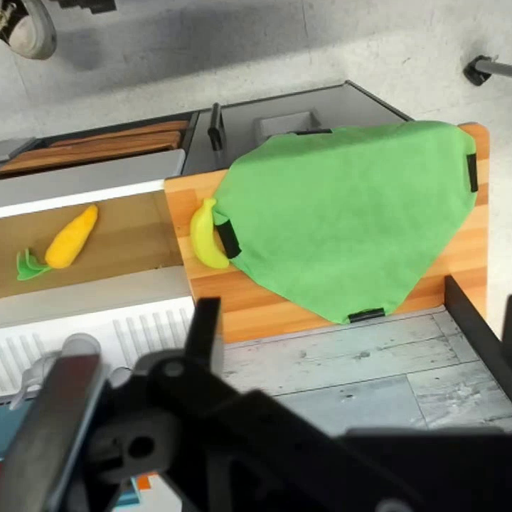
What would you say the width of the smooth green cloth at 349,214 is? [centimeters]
36.3 centimeters.
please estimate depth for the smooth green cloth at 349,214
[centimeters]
67.1 centimeters.
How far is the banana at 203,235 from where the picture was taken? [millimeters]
644 millimeters.
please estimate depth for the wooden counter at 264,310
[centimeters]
71.7 centimeters.
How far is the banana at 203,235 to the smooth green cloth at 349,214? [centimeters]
18.8 centimeters.
